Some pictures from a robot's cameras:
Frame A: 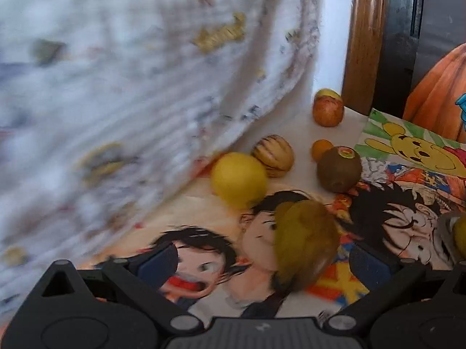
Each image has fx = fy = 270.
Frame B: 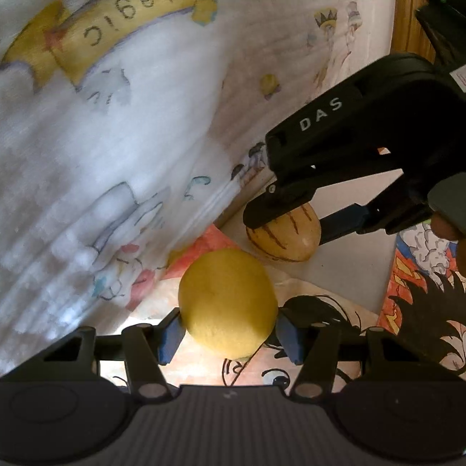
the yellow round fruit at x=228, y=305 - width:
2.0 inches
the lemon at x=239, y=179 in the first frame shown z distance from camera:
9.9 inches
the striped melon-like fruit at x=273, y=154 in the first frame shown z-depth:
12.2 inches
